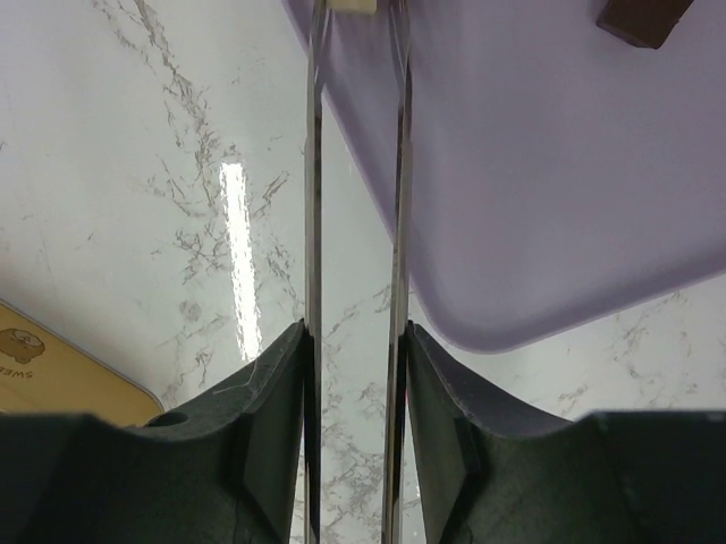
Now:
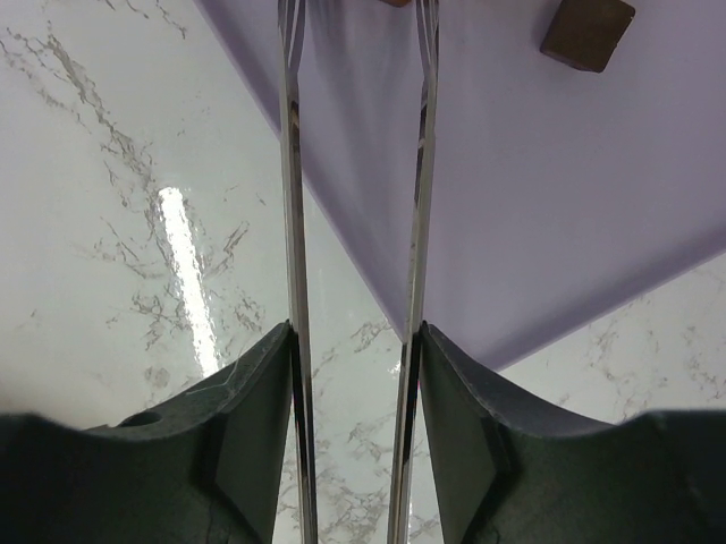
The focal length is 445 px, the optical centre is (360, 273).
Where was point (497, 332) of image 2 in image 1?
[519, 311]
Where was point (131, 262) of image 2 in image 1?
[178, 199]
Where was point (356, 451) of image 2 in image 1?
[366, 410]
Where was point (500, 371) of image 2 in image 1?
[518, 350]
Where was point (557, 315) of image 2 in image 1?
[584, 301]
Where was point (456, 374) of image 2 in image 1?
on the gripper
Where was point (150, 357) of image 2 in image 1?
[186, 291]
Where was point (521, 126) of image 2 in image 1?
[567, 101]
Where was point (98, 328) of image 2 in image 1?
[143, 257]
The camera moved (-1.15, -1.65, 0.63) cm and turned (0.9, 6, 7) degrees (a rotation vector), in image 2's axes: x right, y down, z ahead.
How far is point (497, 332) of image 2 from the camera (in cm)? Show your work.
Same point in image 1: (519, 311)
Lens distortion: small
Without the rotation = (519, 311) rotated by (-0.9, -6, -7) degrees = (472, 300)
Shift in y = 300 - 332 = -32 px
Pixels from centre = 300 - 273 = 27 px
Depth = (focal length * move down - pixels from centre * move ahead) / shift = (445 * (-1.65) - 27 * 0.63) / (-32) = (-734.25 - 17.01) / (-32) = -751.26 / (-32) = 23.5 cm
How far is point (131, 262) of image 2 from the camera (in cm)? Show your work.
Same point in image 1: (178, 199)
Lens distortion: small
Without the rotation = (178, 199) rotated by (-0.9, -6, -7) degrees = (114, 229)
Shift in y = 229 - 262 = -33 px
Pixels from centre = 229 - 273 = -44 px
Depth = (focal length * move down - pixels from centre * move ahead) / shift = (445 * (-1.65) - (-44) * 0.63) / (-33) = (-734.25 - (-27.72)) / (-33) = -706.53 / (-33) = 21.4 cm
